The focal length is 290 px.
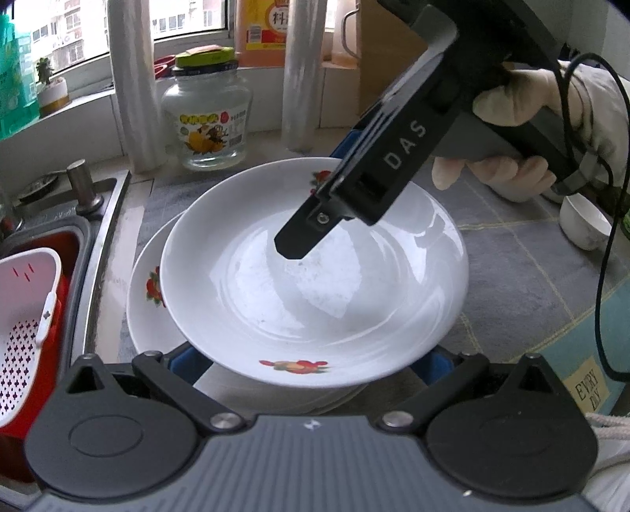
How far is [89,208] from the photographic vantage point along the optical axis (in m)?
0.283

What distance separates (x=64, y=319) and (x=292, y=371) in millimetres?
221

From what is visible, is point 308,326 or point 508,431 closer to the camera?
point 508,431

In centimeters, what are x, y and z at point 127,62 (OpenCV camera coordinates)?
(-21.6, -23.6, 23.0)

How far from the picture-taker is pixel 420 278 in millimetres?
151

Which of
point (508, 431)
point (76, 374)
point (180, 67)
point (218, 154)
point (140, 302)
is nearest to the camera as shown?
point (508, 431)

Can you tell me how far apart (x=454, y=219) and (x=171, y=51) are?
528mm

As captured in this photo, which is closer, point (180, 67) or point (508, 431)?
point (508, 431)

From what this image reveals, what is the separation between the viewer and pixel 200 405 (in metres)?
0.065

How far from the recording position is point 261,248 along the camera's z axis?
0.633 ft

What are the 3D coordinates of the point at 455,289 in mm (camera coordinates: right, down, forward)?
(66, 12, 123)

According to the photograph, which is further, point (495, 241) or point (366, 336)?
point (495, 241)

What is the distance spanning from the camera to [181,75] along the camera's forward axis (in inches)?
10.16

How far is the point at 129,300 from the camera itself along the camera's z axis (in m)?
0.159

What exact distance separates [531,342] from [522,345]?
0.015 metres

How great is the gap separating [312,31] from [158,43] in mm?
297

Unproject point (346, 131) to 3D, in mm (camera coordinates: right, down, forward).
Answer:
(60, -226, 465)

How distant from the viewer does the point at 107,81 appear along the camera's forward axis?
0.350 meters

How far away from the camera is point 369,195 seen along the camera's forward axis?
3.74 inches

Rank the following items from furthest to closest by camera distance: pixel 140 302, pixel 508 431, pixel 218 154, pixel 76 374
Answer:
pixel 218 154
pixel 140 302
pixel 76 374
pixel 508 431

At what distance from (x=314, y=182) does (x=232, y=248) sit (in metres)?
0.084

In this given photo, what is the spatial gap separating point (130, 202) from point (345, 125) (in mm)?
369

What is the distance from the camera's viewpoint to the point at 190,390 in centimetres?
7.1
